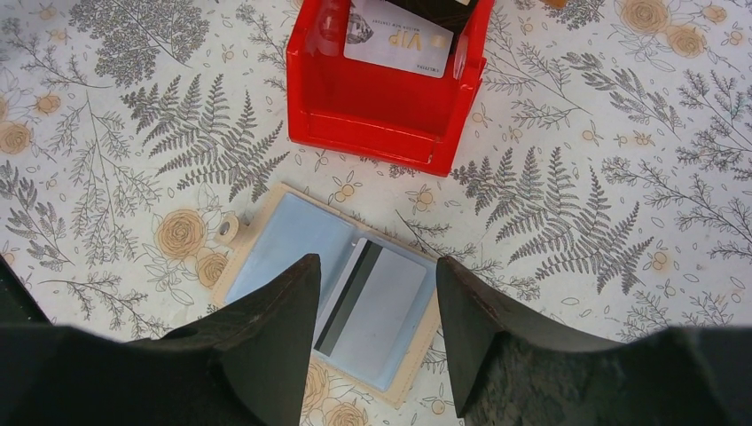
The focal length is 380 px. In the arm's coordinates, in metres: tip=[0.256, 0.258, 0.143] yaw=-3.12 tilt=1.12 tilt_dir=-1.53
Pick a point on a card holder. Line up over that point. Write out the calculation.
Card holder: at (377, 321)
Spot straight below the gripper: (388, 287)
Offset right in the picture ≈ -0.009 m
Offset up in the picture ≈ -0.024 m
Picture right, in the arm's axes = (cos(yaw), sin(yaw)) = (cos(-3.12), sin(-3.12)) = (-1.000, -0.022)
Picture up, in the arm's axes = (-sin(yaw), cos(yaw)) = (0.022, -1.000)
Move = offset right × picture right + offset up × picture up = -0.009 × (-1.000, -0.022) + (-0.024) × (0.022, -1.000) = (0.008, 0.024) m
New position = tip + move = (0.256, 0.258) + (0.008, 0.024) = (0.264, 0.282) m
Distance to move = √(0.008² + 0.024²) = 0.025 m
Lined up to begin with (within 0.02 m)? 0.025 ≥ 0.02, so no
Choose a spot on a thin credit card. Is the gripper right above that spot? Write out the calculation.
Thin credit card: at (395, 40)
Spot straight below the gripper: (388, 287)
Offset right in the picture ≈ 0.008 m
Offset up in the picture ≈ 0.197 m
Picture right, in the arm's axes = (cos(yaw), sin(yaw)) = (cos(-3.12), sin(-3.12)) = (-1.000, -0.022)
Picture up, in the arm's axes = (-sin(yaw), cos(yaw)) = (0.022, -1.000)
Move = offset right × picture right + offset up × picture up = 0.008 × (-1.000, -0.022) + 0.197 × (0.022, -1.000) = (-0.004, -0.197) m
New position = tip + move = (0.256, 0.258) + (-0.004, -0.197) = (0.252, 0.061) m
Distance to move = √((-0.004)² + (-0.197)²) = 0.197 m
Lined up (within 0.02 m)? 0.197 ≥ 0.02, so no
